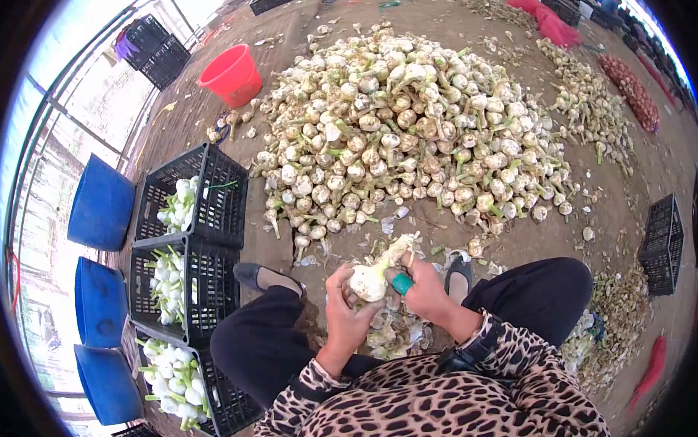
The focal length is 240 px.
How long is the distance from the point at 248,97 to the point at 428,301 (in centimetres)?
100.5

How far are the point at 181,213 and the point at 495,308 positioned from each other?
889mm

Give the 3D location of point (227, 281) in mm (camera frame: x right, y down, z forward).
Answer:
(-373, 193, 631)

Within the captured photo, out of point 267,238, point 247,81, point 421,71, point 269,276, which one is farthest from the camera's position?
point 247,81

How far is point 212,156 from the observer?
0.59 meters

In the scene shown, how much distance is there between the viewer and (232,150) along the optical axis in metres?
0.83

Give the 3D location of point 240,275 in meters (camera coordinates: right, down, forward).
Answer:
(-0.305, 0.161, 0.592)

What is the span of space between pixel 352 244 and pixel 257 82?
31.39 inches

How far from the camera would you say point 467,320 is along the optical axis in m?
0.28

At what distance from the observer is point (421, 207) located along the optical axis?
0.73 m

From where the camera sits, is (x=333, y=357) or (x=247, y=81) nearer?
(x=333, y=357)

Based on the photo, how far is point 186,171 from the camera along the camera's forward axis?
662mm

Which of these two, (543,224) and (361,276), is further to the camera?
(543,224)

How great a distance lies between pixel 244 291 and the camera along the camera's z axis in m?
0.64

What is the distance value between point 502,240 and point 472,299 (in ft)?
0.94

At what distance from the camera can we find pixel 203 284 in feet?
1.68

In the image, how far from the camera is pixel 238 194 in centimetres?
72.5

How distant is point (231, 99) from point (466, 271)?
1.11 meters

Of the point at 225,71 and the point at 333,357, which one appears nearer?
the point at 333,357

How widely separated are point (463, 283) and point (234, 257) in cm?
69.5

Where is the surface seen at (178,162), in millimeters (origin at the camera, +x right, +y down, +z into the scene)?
(-572, -183, 614)

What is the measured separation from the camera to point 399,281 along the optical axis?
309mm

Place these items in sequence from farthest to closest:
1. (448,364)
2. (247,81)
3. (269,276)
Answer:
1. (247,81)
2. (269,276)
3. (448,364)
